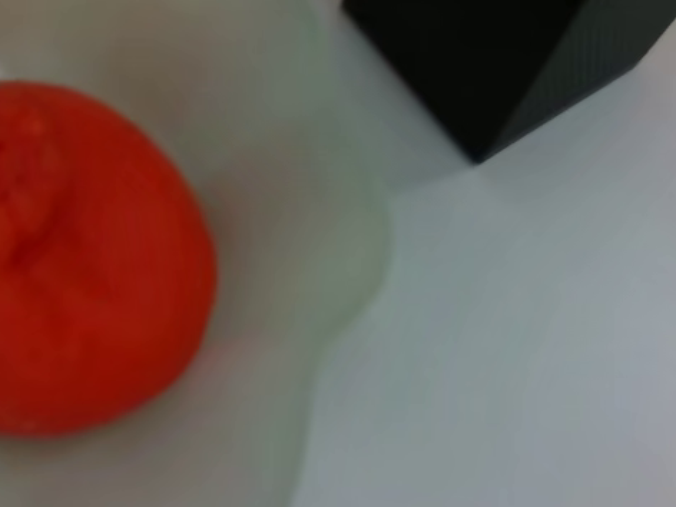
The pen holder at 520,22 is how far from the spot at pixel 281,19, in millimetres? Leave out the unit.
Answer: 61
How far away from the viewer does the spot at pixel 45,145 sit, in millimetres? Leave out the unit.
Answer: 181
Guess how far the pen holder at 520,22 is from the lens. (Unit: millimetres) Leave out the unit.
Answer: 222
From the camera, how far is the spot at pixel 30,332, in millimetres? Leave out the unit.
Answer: 178
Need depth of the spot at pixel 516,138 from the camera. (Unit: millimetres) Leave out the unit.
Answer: 276
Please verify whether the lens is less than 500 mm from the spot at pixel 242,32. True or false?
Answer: True
